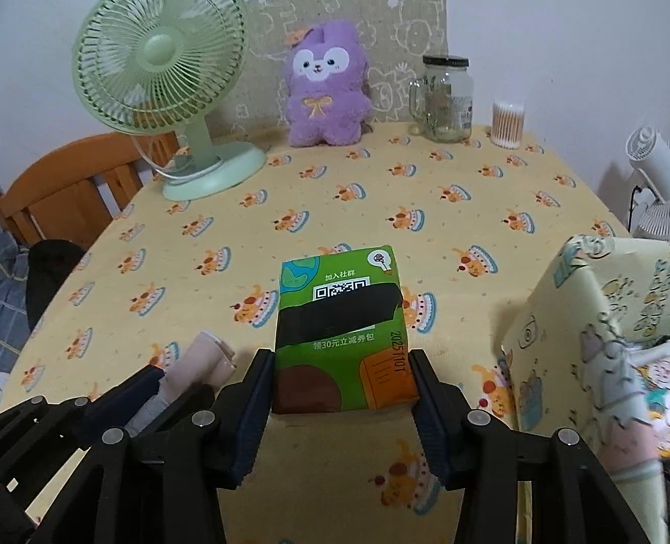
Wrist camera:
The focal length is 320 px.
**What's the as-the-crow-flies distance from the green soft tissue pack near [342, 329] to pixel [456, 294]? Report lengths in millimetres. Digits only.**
139

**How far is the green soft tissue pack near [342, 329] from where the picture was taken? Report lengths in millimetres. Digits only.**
115

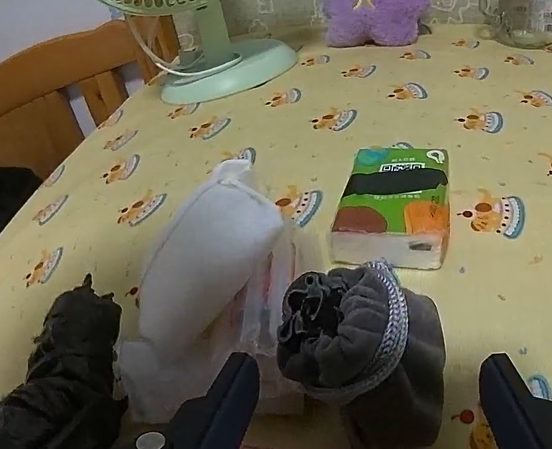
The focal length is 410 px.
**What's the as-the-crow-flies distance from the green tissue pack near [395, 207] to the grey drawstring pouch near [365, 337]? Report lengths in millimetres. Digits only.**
97

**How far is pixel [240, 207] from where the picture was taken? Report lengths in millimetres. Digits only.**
158

